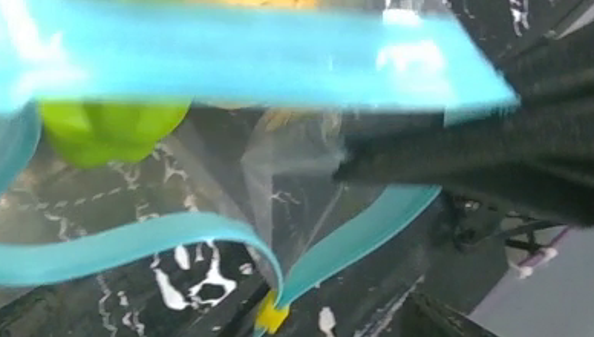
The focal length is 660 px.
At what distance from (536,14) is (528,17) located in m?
0.011

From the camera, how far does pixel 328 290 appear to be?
400mm

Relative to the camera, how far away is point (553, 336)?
23.61 inches

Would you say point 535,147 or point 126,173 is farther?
point 126,173

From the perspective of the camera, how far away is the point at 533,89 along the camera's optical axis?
13.4cm

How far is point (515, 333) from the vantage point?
553 millimetres

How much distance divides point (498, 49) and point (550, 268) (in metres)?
0.205

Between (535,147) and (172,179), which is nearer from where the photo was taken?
(535,147)

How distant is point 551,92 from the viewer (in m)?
0.133

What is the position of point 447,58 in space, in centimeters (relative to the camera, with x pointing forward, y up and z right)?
(13.5, 2.1, 2.9)

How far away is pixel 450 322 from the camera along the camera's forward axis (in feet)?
0.389

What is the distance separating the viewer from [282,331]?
0.377 m

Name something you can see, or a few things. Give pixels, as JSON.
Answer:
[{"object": "zipper", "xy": [201, 49]}]

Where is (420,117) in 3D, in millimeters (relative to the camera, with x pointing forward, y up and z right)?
(143, 10, 25)

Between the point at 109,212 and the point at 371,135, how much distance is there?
17.9 cm

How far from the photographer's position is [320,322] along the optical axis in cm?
39.6

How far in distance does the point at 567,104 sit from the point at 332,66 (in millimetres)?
46

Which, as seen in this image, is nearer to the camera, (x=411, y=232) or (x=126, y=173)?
(x=126, y=173)
